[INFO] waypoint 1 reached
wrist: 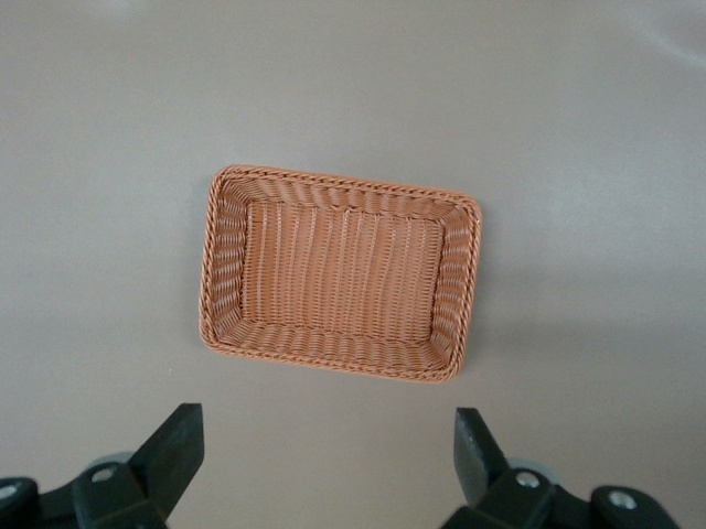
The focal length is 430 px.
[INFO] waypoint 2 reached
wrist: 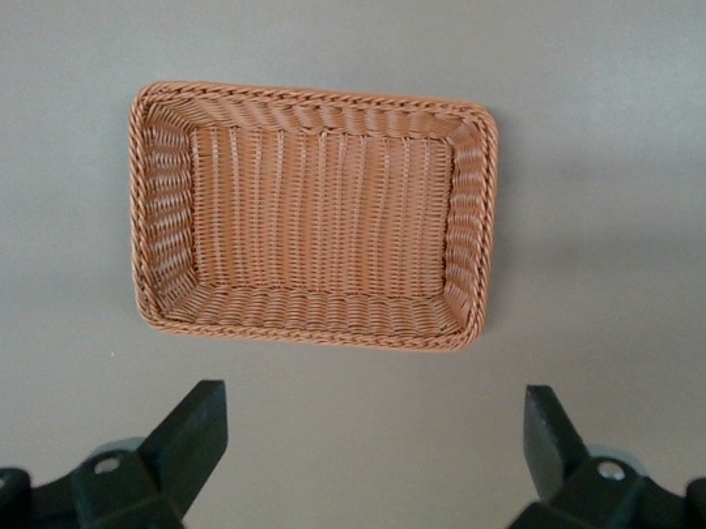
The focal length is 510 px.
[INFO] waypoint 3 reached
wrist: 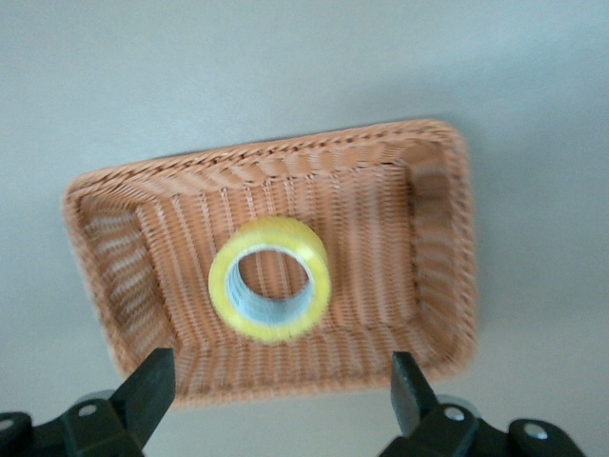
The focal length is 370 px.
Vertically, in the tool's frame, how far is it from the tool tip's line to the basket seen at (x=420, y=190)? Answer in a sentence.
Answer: Aligning the fingers with the basket seen at (x=420, y=190), as seen in the wrist camera, takes a vertical move of 8.5 cm up.
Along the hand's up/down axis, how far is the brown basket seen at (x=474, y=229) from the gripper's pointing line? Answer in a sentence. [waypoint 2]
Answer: In the gripper frame, the brown basket seen at (x=474, y=229)'s up/down displacement from the approach line is 2.5 cm up.
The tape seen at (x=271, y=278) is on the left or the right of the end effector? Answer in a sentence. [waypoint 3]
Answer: In the photo, the tape seen at (x=271, y=278) is found to the left of the gripper.
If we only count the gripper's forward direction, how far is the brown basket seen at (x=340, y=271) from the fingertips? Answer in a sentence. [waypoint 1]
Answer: The along-axis distance from the fingertips to the brown basket seen at (x=340, y=271) works out to 43.7 cm.
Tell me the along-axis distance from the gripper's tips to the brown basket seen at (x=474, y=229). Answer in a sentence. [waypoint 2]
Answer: The forward offset of the brown basket seen at (x=474, y=229) from the gripper's fingertips along the approach axis is 33.5 cm.
